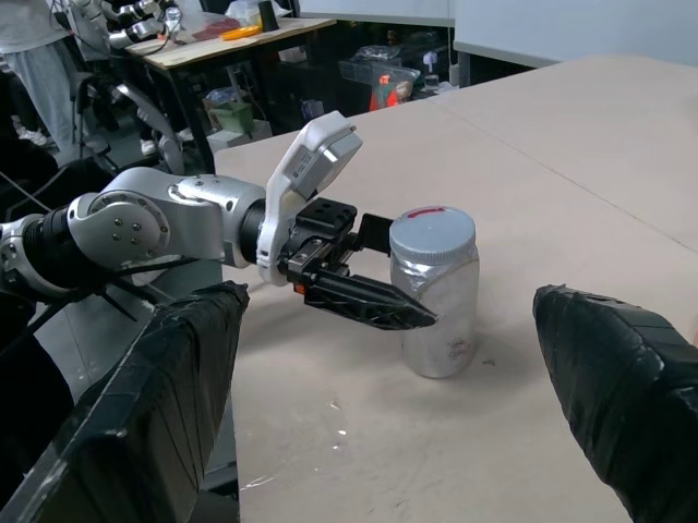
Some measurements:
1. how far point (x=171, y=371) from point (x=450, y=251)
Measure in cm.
18 centimeters.
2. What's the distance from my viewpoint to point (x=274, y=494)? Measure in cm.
24 centimeters.
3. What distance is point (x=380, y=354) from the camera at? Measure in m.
0.31 meters.
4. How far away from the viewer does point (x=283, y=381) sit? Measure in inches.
12 inches.
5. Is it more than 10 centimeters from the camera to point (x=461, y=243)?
Yes.
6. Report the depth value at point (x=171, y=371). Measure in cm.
6 centimeters.
